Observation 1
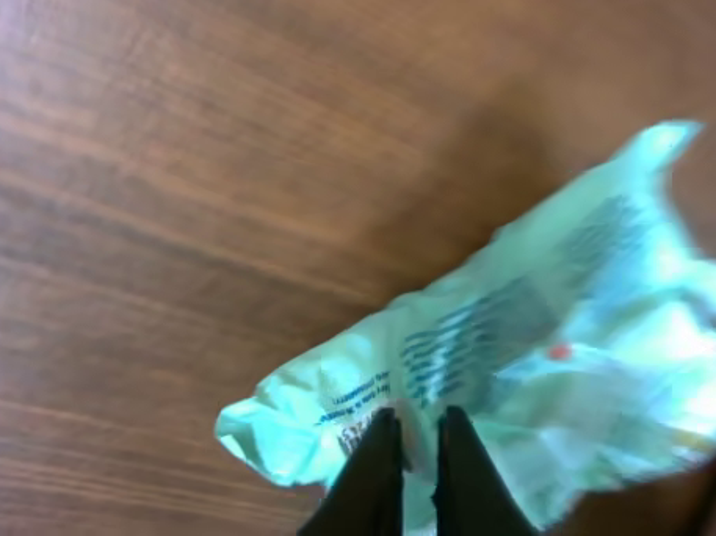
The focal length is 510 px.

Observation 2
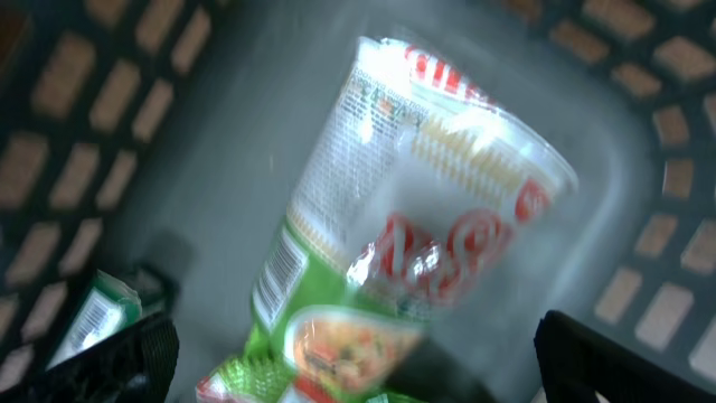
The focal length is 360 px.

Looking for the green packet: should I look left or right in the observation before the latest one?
right
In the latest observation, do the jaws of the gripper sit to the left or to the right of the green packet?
right
